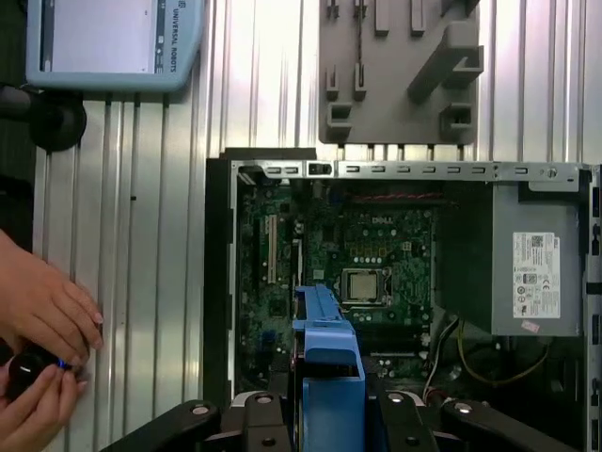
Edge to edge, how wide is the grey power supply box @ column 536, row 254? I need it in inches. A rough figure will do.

6

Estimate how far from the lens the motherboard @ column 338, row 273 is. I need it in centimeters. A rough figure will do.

48

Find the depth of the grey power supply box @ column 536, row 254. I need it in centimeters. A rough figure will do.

33

